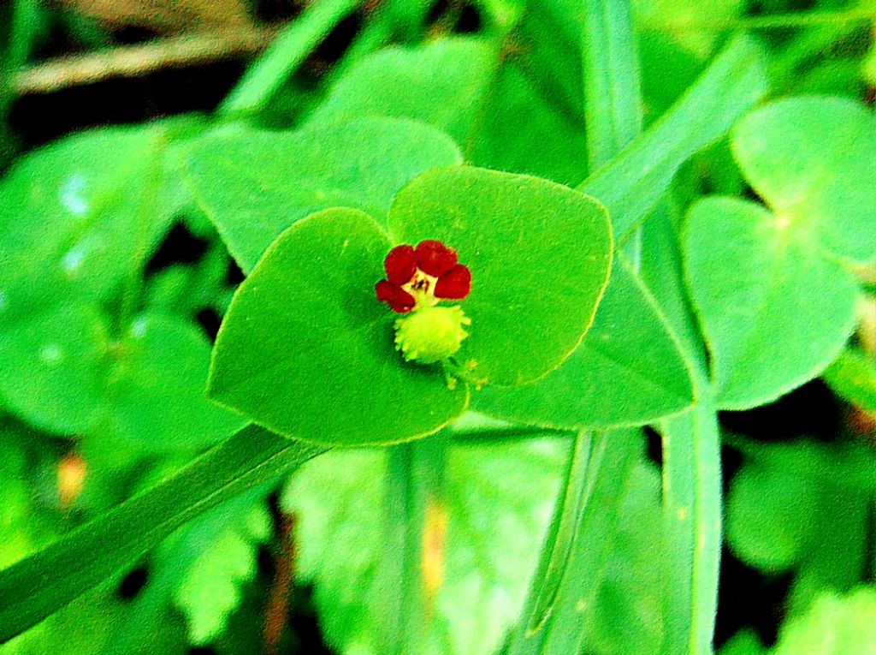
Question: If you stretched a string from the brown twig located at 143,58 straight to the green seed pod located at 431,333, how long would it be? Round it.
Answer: 2 inches

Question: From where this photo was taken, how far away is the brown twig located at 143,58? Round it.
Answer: 3 inches

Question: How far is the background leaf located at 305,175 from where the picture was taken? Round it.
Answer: 2 inches

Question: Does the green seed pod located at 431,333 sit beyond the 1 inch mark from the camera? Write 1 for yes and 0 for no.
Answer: 1

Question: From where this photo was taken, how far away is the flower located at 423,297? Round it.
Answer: 2 inches

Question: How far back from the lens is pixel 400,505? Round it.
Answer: 2 inches

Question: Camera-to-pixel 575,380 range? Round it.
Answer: 2 inches

